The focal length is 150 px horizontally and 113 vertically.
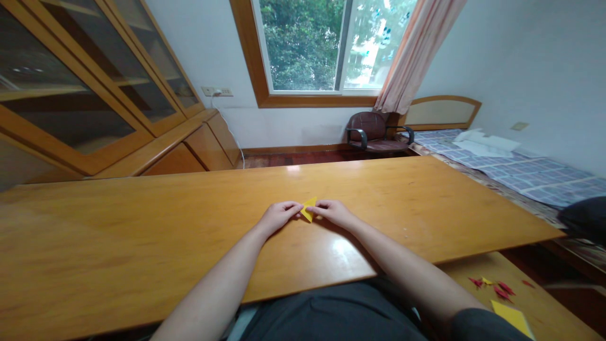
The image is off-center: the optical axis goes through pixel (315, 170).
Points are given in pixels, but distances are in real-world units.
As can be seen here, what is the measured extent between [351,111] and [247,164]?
1.467 metres

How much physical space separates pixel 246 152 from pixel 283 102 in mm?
902

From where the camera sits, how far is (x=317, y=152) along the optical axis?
6.550 feet

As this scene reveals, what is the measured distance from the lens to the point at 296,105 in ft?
5.241

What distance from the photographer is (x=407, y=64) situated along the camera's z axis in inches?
51.45

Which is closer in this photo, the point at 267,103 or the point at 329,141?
the point at 267,103

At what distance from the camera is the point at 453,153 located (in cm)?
138.5

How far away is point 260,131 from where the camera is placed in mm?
1767

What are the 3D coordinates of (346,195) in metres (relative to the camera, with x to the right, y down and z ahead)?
(0.108, 0.114, 0.513)

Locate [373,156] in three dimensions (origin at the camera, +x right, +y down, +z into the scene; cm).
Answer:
(79.2, -25.2, 200.1)

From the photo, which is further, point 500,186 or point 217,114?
point 217,114

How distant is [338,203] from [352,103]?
5.594ft

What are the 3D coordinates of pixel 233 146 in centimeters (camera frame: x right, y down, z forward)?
(-91.8, -35.3, 166.9)

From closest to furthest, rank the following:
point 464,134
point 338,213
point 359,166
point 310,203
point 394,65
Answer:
point 338,213
point 310,203
point 359,166
point 394,65
point 464,134

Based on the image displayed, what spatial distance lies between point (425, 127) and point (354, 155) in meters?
0.956

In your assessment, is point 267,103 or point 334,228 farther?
point 267,103

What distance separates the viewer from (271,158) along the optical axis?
1952 mm

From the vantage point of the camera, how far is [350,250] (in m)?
0.357

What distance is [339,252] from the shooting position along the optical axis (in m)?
0.351

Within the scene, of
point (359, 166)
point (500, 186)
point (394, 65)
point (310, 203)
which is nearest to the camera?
point (310, 203)

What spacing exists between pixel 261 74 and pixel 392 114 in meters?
1.424

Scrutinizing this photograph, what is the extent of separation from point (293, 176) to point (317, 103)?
4.633 ft

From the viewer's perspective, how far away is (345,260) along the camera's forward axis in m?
0.338
